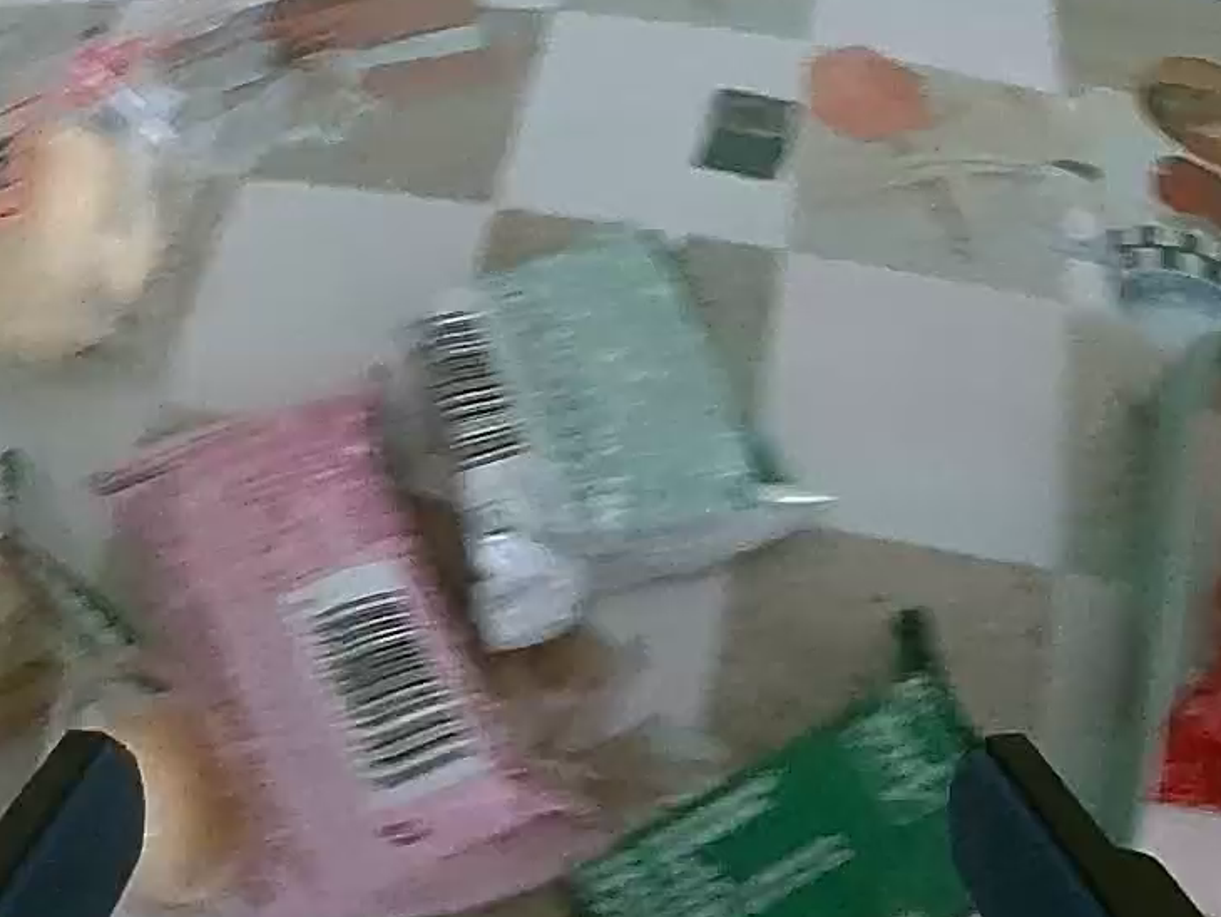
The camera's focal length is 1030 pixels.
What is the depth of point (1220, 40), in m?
0.232
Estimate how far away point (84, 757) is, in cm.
9.8
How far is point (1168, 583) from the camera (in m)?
0.160
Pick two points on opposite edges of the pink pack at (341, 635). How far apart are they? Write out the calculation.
Actual size ≈ 9.6 cm
Opposite edges: (270, 413), (431, 913)
Apparent size = sqrt((431 - 270)^2 + (913 - 413)^2) = 525 px
